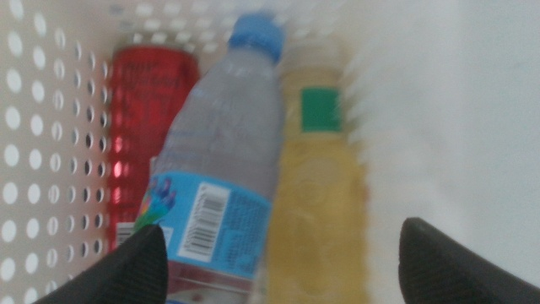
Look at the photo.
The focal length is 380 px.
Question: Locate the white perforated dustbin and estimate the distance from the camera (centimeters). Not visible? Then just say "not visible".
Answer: (x=51, y=169), 20.4 cm

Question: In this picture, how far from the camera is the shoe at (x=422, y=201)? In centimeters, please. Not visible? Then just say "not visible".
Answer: not visible

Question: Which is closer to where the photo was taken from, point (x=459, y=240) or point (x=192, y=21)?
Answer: point (x=192, y=21)

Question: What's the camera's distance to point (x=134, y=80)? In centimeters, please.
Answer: 26.2

